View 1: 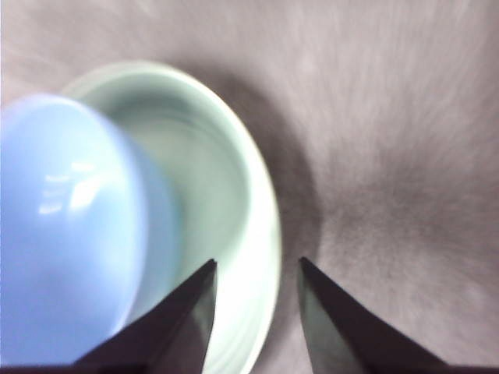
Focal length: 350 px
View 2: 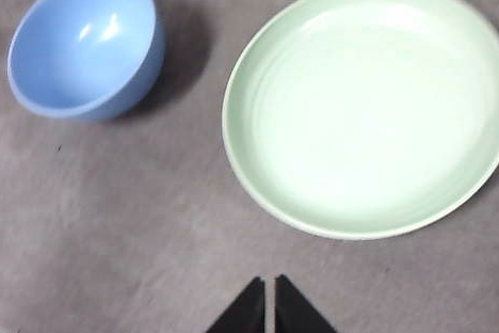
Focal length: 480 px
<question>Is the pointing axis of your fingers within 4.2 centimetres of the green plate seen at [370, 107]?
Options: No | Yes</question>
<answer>No</answer>
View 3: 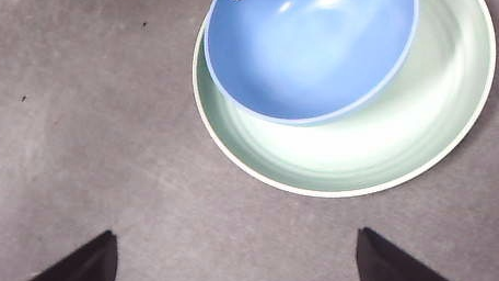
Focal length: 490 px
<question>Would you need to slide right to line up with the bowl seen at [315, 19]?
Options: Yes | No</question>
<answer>Yes</answer>
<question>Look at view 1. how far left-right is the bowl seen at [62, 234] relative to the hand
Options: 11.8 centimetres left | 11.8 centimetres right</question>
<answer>11.8 centimetres left</answer>
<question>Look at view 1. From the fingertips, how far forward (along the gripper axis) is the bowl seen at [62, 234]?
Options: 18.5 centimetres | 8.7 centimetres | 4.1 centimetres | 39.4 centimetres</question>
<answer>8.7 centimetres</answer>
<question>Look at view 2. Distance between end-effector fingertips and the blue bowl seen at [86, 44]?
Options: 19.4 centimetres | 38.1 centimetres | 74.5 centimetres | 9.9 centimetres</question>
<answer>38.1 centimetres</answer>
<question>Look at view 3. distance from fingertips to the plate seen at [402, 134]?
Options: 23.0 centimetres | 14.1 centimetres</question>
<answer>23.0 centimetres</answer>
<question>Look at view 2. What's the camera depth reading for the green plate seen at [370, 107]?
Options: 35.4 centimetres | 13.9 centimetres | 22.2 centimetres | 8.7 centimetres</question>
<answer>35.4 centimetres</answer>
